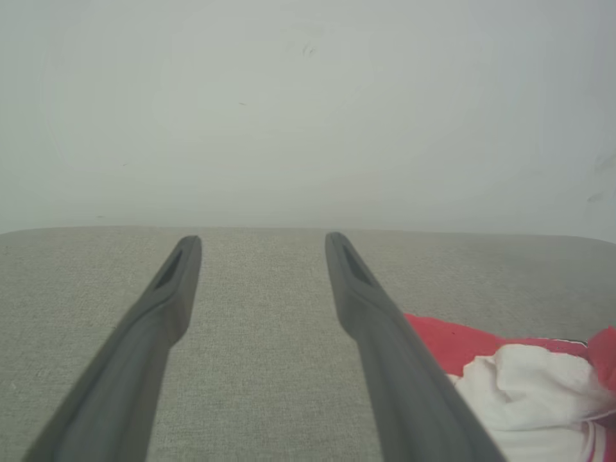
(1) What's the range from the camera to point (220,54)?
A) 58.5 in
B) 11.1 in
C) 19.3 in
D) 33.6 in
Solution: C)
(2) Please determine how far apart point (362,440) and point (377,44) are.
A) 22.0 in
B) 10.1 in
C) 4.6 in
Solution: A)
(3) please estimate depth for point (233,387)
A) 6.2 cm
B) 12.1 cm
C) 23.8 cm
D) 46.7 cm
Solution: C)
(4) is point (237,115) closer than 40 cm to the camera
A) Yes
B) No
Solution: B)
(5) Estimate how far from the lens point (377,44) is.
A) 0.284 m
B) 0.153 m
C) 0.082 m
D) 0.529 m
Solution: D)
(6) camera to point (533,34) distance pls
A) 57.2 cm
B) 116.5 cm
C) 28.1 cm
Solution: A)
